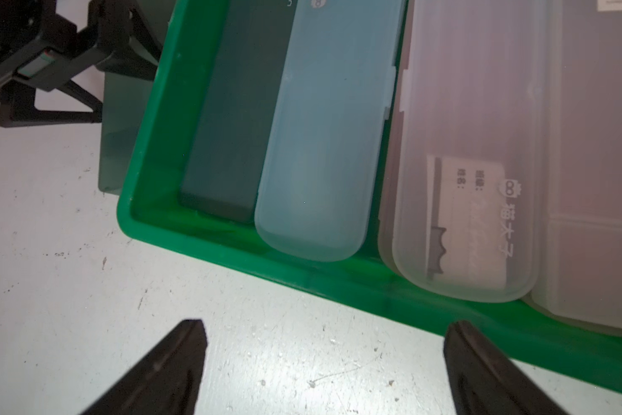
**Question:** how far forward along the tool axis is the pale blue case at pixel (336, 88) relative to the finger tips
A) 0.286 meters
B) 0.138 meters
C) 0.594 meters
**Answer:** B) 0.138 meters

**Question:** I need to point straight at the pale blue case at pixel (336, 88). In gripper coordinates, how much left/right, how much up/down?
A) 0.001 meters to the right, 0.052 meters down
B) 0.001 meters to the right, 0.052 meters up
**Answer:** B) 0.001 meters to the right, 0.052 meters up

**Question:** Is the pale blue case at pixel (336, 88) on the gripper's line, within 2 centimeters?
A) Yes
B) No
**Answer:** B) No

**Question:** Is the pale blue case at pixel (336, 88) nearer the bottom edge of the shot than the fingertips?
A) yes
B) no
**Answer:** B) no

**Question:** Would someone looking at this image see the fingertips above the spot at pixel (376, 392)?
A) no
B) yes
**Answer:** B) yes

